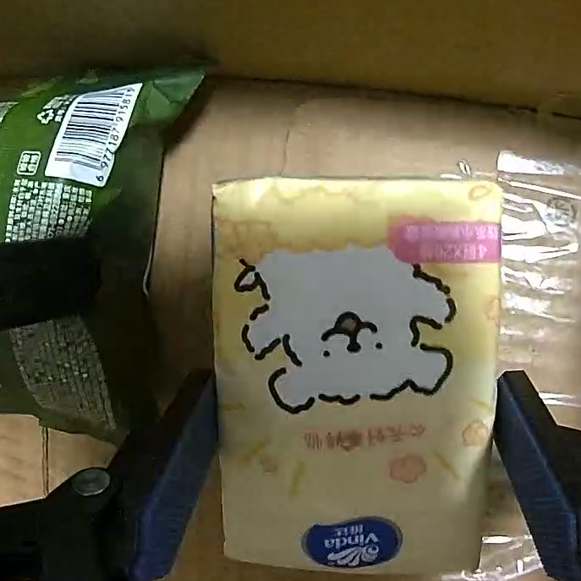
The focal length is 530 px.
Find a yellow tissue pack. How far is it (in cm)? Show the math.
Pixel: (357, 294)
Edges: (216, 374), (494, 377)
Apparent span = sqrt((494 - 216)^2 + (377 - 374)^2) = 278 px
Actual span: about 6.1 cm
Depth = focal length * actual span / apparent span = 530 * 6.1 / 278 = 11.6 cm
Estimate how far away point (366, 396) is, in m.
0.110
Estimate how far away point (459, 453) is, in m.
0.108
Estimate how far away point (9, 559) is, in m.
0.058
